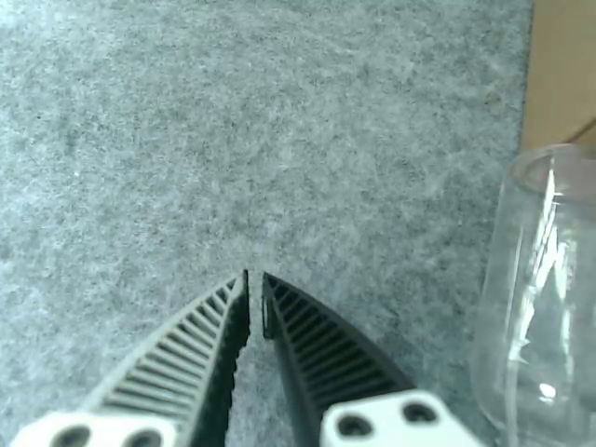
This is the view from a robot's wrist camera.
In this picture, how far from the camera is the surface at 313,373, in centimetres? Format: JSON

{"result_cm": 9.1}

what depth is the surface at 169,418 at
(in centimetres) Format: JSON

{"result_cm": 7.8}

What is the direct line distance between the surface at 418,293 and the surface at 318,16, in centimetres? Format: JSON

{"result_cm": 14.1}

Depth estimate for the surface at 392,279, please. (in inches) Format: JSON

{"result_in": 6.3}

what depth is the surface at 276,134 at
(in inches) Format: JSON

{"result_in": 7.2}

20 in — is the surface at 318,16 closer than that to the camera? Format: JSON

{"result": true}

